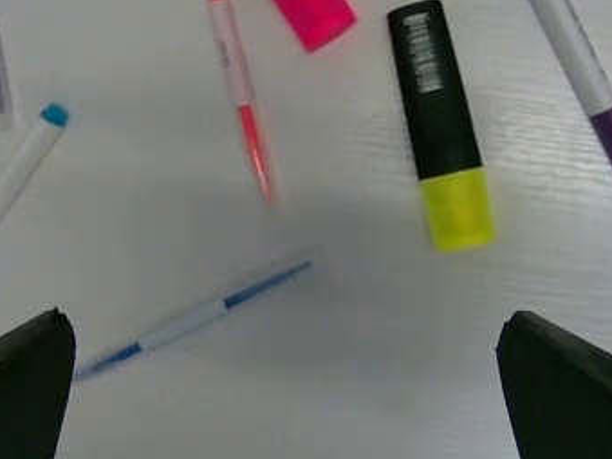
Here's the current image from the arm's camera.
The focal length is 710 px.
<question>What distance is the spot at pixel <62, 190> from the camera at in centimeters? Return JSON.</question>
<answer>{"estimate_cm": 34.6}</answer>
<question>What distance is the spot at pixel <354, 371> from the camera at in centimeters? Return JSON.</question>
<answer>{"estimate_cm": 32.8}</answer>
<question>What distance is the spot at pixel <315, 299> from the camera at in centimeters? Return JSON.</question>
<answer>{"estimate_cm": 32.8}</answer>
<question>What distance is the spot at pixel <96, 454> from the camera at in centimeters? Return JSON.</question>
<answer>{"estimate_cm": 36.1}</answer>
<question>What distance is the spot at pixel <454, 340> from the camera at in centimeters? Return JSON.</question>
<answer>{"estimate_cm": 31.7}</answer>
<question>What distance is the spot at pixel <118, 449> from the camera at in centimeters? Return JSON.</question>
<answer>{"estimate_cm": 35.8}</answer>
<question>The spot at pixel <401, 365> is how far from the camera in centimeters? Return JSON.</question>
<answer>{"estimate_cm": 32.3}</answer>
